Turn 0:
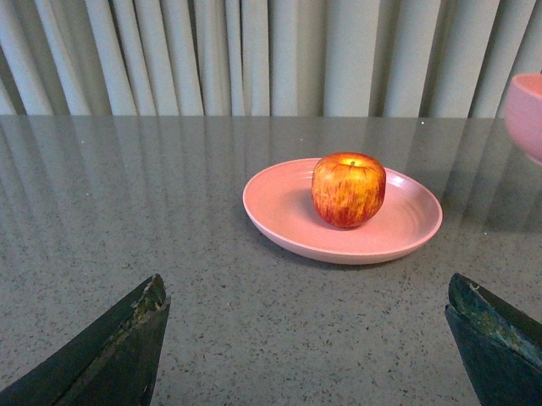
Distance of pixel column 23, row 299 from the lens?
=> 25.3 centimeters
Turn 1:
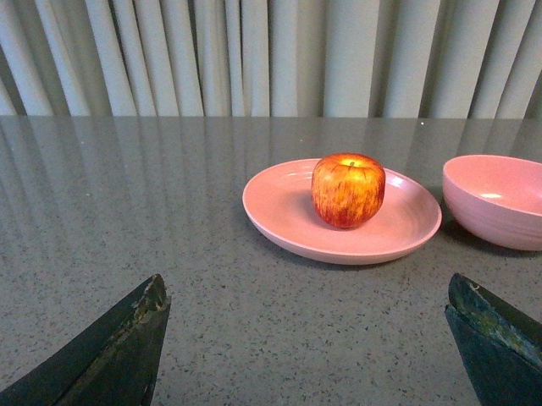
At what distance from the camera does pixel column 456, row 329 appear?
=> 9.4 centimeters
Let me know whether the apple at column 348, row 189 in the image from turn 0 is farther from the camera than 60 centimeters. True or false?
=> false
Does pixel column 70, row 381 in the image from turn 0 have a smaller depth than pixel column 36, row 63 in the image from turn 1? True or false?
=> true
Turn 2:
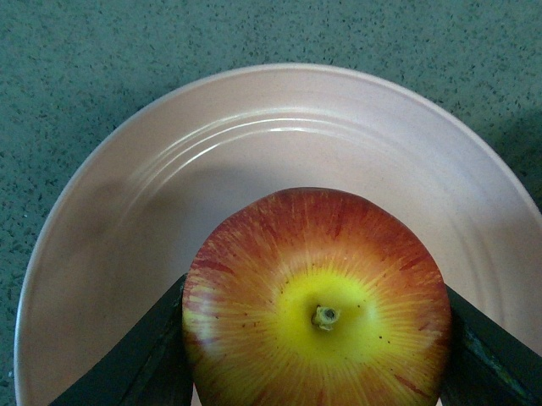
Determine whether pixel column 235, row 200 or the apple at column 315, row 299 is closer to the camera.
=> the apple at column 315, row 299
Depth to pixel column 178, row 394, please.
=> 7.8 centimeters
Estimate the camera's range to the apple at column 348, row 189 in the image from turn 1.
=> 29.1 centimeters
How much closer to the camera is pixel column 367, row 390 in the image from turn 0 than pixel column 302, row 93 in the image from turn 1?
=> 50.9 centimeters
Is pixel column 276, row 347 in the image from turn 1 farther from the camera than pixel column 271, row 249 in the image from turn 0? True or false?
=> false
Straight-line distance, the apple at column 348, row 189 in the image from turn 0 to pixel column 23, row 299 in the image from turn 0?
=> 27.1 centimeters
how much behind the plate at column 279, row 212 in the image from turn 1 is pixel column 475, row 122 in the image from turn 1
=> 33.4 centimeters
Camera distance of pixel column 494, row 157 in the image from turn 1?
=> 36.7 centimeters
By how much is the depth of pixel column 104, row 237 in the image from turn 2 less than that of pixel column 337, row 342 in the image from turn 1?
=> 8.5 centimeters
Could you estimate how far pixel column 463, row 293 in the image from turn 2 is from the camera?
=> 14.5 centimeters
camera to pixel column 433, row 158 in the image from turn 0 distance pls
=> 51.8 centimeters
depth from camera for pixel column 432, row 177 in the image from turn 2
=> 15.3 centimeters
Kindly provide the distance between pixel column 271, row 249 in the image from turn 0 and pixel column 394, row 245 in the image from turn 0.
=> 11.1 centimeters
